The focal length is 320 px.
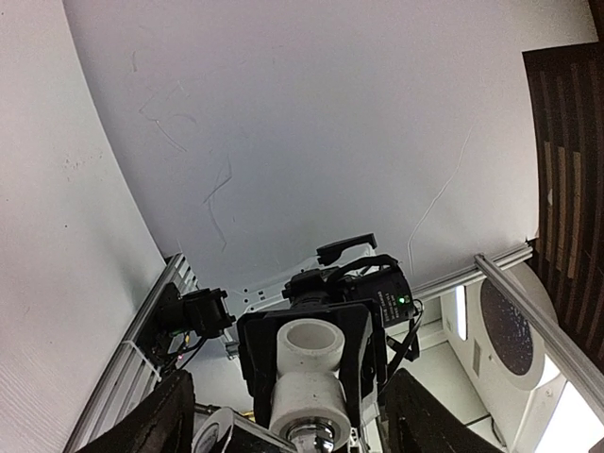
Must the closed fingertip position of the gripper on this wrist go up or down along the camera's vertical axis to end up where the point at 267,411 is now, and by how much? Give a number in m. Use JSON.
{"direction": "down", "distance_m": 0.041}

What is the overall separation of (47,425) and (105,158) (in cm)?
49.6

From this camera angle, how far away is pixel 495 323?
2.77 meters

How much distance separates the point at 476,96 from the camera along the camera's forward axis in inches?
23.73

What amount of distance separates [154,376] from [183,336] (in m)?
0.14

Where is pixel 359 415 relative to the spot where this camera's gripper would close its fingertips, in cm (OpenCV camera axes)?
(2.9, 3.6, 3.2)

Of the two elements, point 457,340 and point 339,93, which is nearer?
point 339,93

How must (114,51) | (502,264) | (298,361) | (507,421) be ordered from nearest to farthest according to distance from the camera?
(298,361) → (114,51) → (502,264) → (507,421)

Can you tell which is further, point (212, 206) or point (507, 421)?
point (507, 421)

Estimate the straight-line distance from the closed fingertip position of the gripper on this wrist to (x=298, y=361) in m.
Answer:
0.05

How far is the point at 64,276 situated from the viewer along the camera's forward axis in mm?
382

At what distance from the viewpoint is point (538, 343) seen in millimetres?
2003

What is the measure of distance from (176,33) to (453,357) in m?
5.82

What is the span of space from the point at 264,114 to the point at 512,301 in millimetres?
680

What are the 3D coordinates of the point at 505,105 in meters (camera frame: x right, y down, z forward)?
(0.494, -0.270, 0.607)

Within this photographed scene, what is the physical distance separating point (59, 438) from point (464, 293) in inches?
181.67

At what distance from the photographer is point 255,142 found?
646 millimetres

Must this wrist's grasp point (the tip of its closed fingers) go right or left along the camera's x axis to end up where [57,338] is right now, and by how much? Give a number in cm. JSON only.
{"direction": "left", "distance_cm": 31.6}

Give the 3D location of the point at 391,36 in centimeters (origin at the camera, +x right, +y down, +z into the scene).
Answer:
(19.8, -37.6, 56.2)

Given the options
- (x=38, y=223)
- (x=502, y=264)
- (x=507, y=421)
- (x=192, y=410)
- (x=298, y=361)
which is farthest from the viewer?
(x=507, y=421)

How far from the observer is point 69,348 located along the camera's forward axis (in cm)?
34.3

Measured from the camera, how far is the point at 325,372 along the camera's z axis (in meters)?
0.14

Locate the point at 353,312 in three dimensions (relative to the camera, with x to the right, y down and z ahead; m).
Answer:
(0.036, 0.056, 0.189)

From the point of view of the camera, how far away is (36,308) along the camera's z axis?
0.31m

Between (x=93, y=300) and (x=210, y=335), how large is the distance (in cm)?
21.3

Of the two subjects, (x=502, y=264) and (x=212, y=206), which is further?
(x=502, y=264)

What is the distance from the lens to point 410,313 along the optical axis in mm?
272
